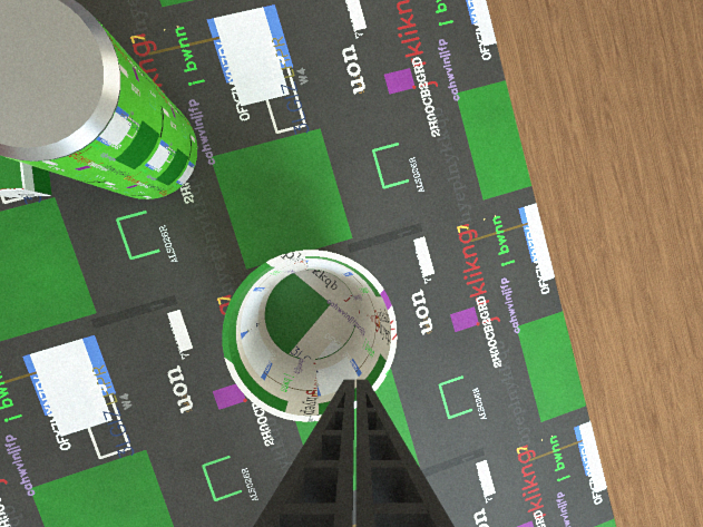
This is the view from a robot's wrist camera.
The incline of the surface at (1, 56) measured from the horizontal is 0°.
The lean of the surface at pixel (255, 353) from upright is 7°.
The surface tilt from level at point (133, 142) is 90°.
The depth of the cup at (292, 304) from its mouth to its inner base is 80 mm.
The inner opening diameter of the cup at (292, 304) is 83 mm.
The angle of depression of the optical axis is 84°.
